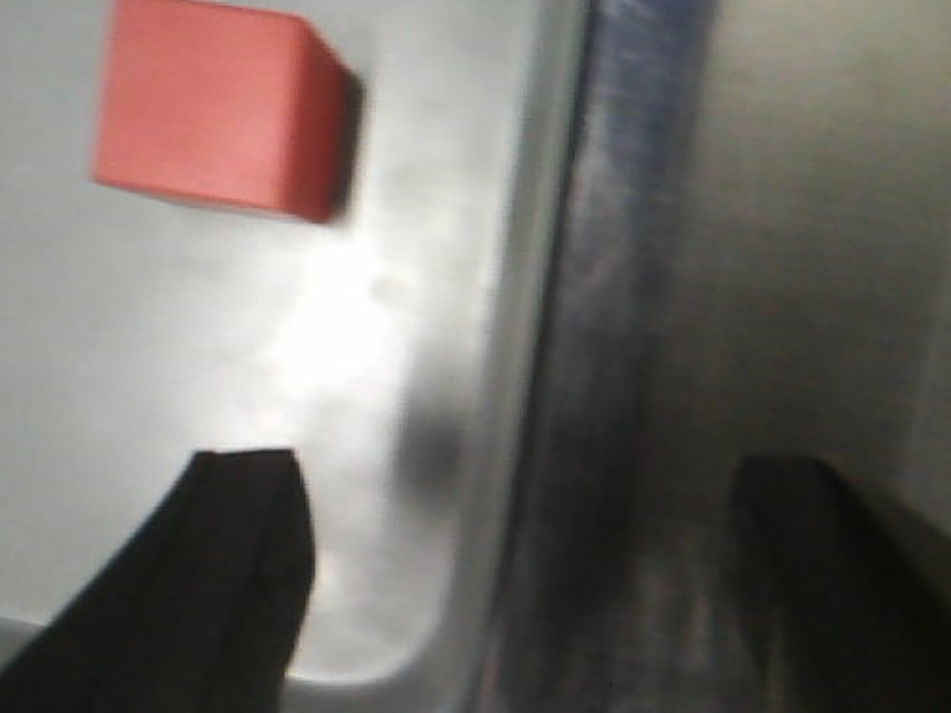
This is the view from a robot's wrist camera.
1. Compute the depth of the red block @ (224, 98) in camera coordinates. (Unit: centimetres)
16.6cm
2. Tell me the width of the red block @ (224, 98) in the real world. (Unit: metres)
0.048m
